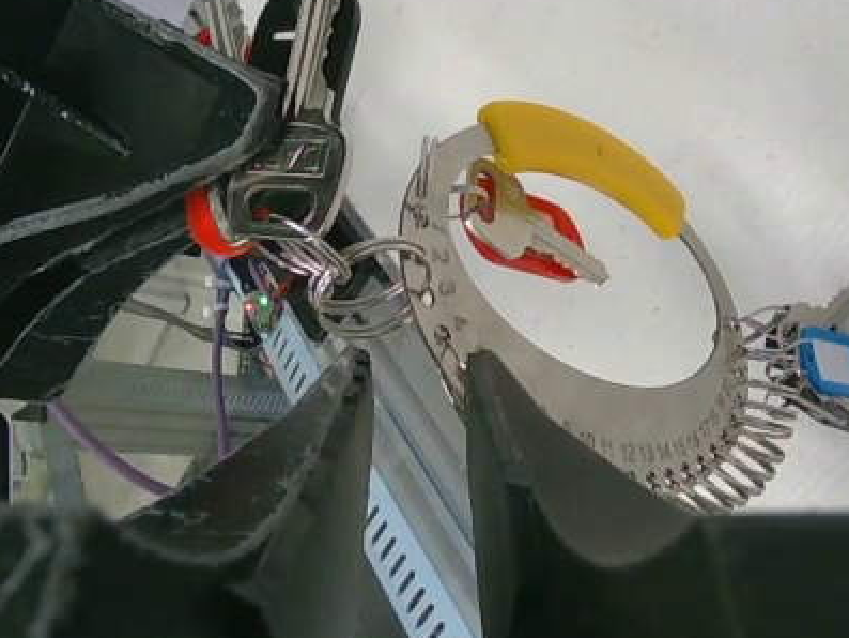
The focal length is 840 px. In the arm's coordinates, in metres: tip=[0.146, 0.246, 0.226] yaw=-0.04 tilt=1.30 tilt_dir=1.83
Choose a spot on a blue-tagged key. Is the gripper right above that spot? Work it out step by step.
Blue-tagged key: at (835, 360)
Spot straight below the gripper: (614, 396)
Gap right in the image ~ 0.006 m
Gap up in the image ~ 0.022 m
Image right, in the arm's axes = (cos(yaw), sin(yaw)) = (cos(-0.04), sin(-0.04)) = (0.999, -0.040)
Image up, in the arm's axes = (-sin(yaw), cos(yaw)) = (0.040, 0.999)
Move = gap right * image right + gap up * image up = 0.006 * (0.999, -0.040) + 0.022 * (0.040, 0.999) = (0.007, 0.022) m
Goal = tip + move = (0.146, 0.246) + (0.007, 0.022) = (0.153, 0.268) m
Distance to move = sqrt(0.007**2 + 0.022**2) = 0.023 m
Lined up (within 0.02 m)? 0.023 >= 0.02, so no
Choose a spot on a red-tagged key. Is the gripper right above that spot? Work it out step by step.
Red-tagged key: at (535, 264)
Spot straight below the gripper: (614, 396)
Gap right in the image ~ -0.018 m
Gap up in the image ~ 0.034 m
Image right, in the arm's axes = (cos(yaw), sin(yaw)) = (cos(-0.04), sin(-0.04)) = (0.999, -0.040)
Image up, in the arm's axes = (-sin(yaw), cos(yaw)) = (0.040, 0.999)
Move = gap right * image right + gap up * image up = -0.018 * (0.999, -0.040) + 0.034 * (0.040, 0.999) = (-0.017, 0.035) m
Goal = tip + move = (0.146, 0.246) + (-0.017, 0.035) = (0.129, 0.281) m
Distance to move = sqrt((-0.017)**2 + 0.035**2) = 0.039 m
Lined up (within 0.02 m)? 0.039 >= 0.02, so no
